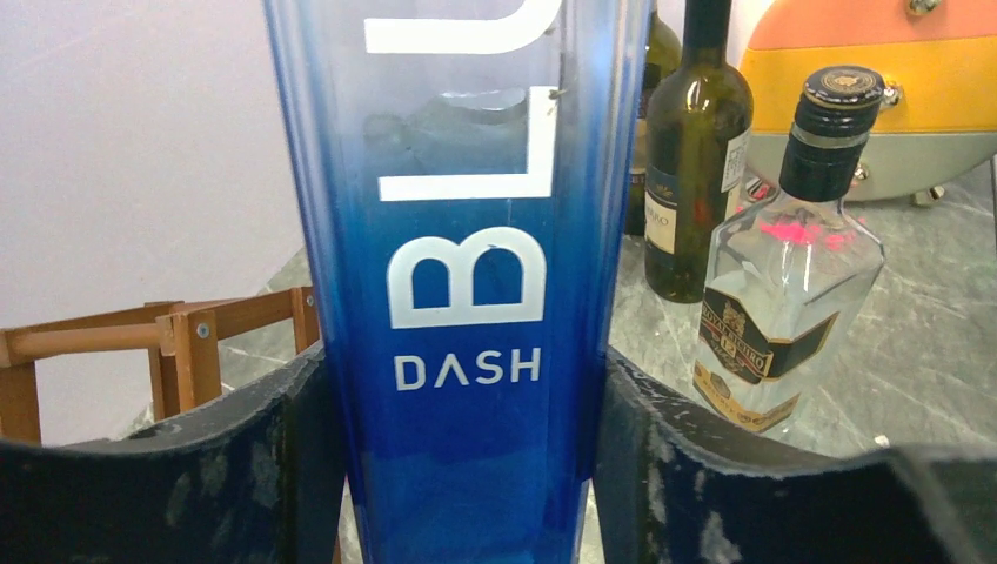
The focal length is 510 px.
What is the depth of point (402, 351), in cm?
10.1
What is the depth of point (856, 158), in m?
0.21
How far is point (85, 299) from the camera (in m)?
0.47
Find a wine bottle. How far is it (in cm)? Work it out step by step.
Position in the image: (701, 105)
Edge pixels: (646, 145), (746, 156)
Apparent size = sqrt((746 - 646)**2 + (156 - 145)**2) = 101 px
Real size ~ 7.3 cm
Distance = focal length * real size / apparent size = 510 * 7.3 / 101 = 36.9 cm
